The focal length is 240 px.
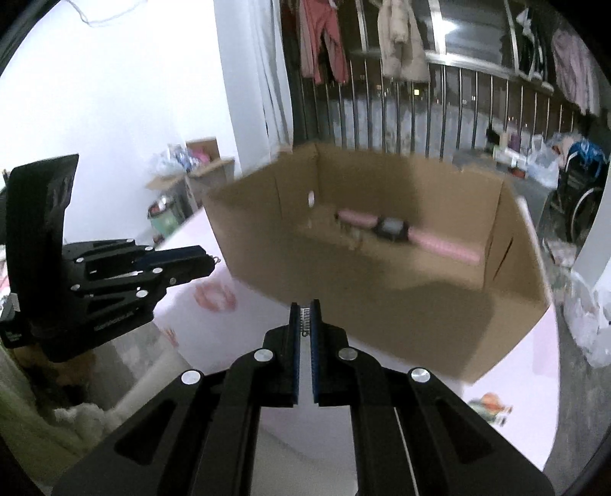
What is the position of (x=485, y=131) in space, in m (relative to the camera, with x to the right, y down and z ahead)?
(1.595, -1.057, 1.380)

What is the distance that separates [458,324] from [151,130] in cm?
172.2

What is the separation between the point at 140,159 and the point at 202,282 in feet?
4.696

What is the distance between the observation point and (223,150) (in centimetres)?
128.3

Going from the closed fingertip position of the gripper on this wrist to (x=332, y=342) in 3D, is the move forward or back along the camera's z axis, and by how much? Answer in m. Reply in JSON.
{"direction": "back", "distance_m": 0.041}

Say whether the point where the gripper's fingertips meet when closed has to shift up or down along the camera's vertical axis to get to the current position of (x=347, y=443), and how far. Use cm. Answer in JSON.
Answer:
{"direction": "down", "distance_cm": 10.7}

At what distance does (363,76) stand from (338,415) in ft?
7.893

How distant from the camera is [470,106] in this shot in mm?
1334

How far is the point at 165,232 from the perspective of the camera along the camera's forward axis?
1.161m

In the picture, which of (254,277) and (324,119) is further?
(324,119)

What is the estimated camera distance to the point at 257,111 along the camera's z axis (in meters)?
1.233

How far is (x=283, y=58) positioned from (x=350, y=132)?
128.7cm

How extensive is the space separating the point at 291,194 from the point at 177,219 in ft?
3.594

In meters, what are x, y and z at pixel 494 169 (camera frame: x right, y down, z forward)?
(0.867, -0.378, 0.748)

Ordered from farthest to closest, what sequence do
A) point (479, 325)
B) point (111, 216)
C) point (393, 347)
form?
point (111, 216) → point (393, 347) → point (479, 325)

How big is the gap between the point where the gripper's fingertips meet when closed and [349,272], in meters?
0.043

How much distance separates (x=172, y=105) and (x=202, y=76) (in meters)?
0.373

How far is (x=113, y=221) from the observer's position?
1.151 m

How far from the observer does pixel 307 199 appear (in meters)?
0.374

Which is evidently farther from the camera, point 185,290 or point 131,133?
point 131,133

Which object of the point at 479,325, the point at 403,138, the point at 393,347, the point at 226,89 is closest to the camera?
the point at 479,325

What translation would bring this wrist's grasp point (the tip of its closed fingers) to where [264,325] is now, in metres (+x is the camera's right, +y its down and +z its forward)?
(-0.040, 0.037, 0.100)

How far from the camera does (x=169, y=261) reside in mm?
146

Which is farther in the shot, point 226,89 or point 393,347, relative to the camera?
point 226,89

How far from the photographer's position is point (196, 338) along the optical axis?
0.222 m

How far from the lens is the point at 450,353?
136mm

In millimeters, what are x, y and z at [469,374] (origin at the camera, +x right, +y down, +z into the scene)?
(135, 99, 136)
